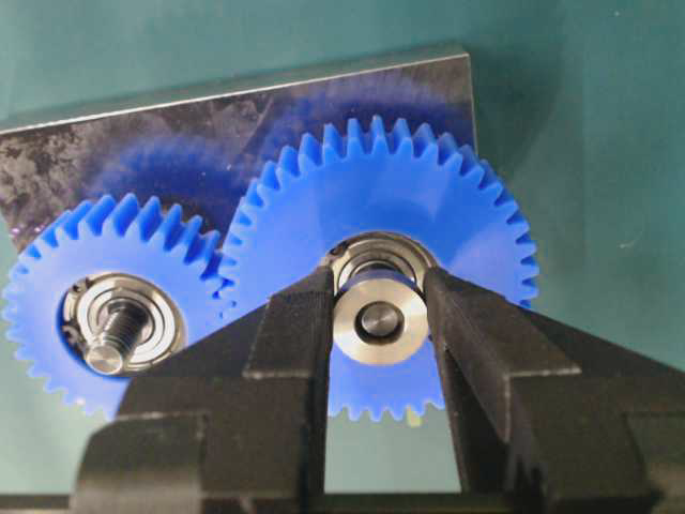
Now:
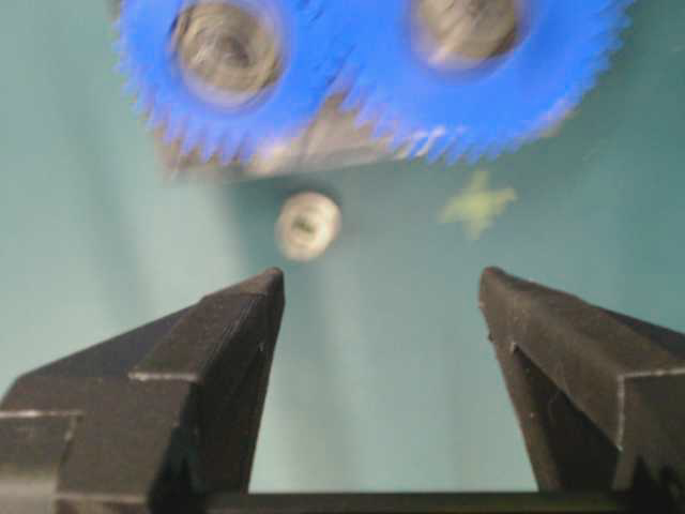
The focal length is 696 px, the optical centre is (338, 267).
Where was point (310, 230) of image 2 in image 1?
hidden
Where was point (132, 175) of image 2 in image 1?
hidden
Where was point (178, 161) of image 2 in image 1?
hidden
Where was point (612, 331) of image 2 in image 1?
on the gripper
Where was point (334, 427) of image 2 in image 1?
out of view
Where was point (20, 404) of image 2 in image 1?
on the gripper
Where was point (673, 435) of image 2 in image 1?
on the gripper
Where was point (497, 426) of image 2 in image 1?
out of view
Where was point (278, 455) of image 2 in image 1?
out of view
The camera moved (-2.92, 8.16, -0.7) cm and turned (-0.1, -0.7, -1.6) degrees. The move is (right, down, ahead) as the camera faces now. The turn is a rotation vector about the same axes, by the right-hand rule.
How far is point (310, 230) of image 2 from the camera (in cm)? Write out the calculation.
In image 1: hidden, so can't triangulate
Estimated depth ≈ 29.4 cm
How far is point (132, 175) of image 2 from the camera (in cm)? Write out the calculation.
In image 1: hidden, so can't triangulate
Estimated depth ≈ 28.7 cm
